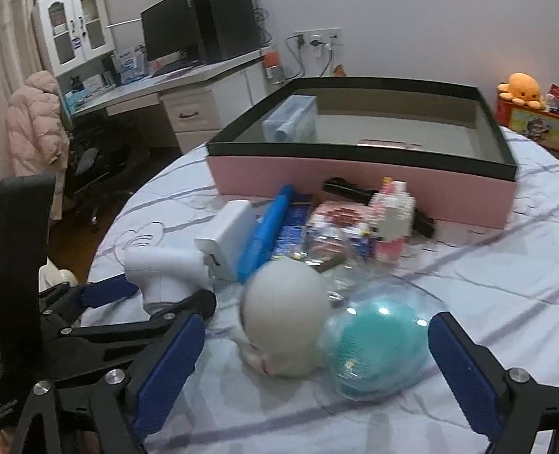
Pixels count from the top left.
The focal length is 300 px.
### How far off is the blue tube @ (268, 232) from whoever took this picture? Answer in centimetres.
21.9

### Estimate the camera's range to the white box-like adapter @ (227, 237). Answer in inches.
7.9

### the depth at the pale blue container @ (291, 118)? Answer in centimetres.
29.3

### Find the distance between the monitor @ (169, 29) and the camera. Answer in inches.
52.7

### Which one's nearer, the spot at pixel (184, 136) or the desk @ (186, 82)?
desk @ (186, 82)

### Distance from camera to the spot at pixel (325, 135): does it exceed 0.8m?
Nope.

